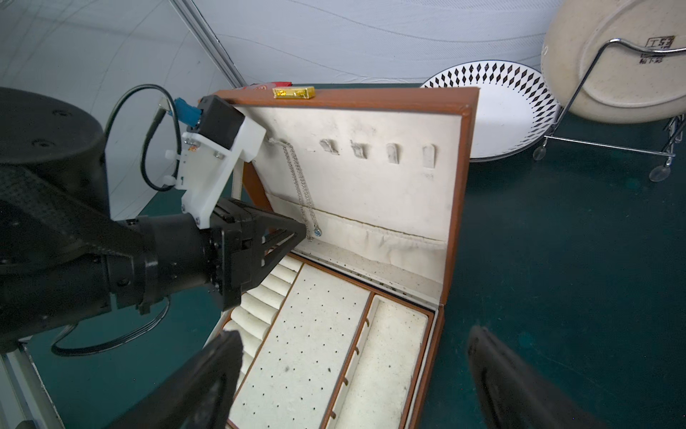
Of pixel <384, 169> and pixel <436, 378>, the shallower in depth is pixel <384, 169>.
The distance from the camera to pixel <458, 211> is 0.173 meters.
Pixel <367, 374> has a depth from the camera of 0.221 meters.
In the real scene, pixel <384, 169> and pixel <436, 378> are separated by 0.210 meters, point to point.
The straight-line distance between pixel <92, 65> and pixel <307, 286> is 0.637 meters.
The actual distance between pixel <87, 245> and pixel <367, 374> is close to 0.224 meters.
The camera's distance to pixel <307, 286> comes out to 0.274 meters.
Looking at pixel <92, 65> and pixel <87, 245>, what sits nearer the lens is pixel <87, 245>.
